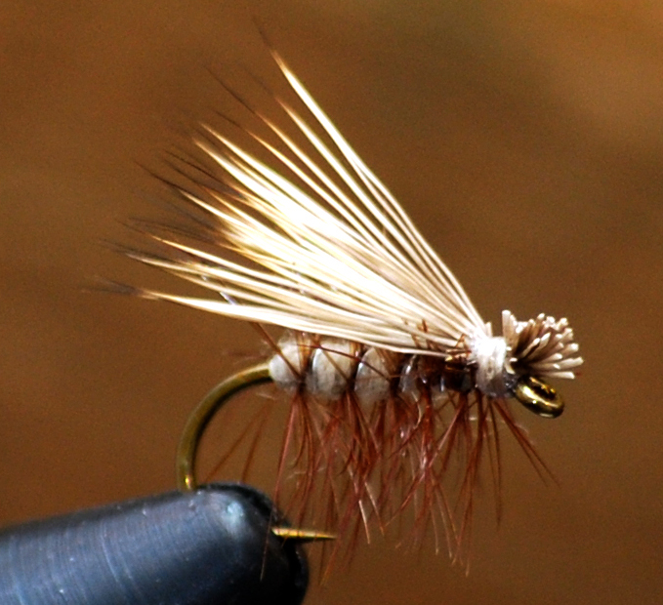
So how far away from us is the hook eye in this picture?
3.9 cm
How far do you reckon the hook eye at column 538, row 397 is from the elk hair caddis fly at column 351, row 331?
0.6 cm
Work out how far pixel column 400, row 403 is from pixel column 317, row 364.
0.3 cm
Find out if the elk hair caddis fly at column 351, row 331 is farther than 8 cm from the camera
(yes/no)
No
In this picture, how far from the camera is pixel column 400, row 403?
4.1 cm
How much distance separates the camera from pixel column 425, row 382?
4.0 cm
